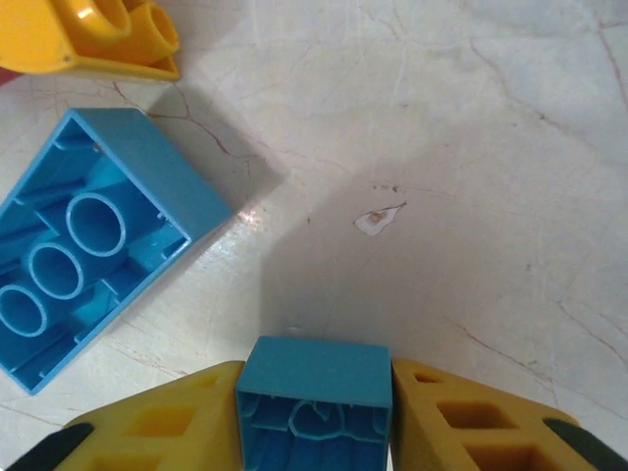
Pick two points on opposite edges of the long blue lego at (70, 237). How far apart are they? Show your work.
Physical size ~ 3.1 cm
Opposite edges: (19, 180), (129, 303)
Size in the image = sqrt((129 - 19)**2 + (303 - 180)**2) = 165 px
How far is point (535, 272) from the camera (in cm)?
8.4
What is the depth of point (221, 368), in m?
0.085
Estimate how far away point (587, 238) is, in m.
0.080
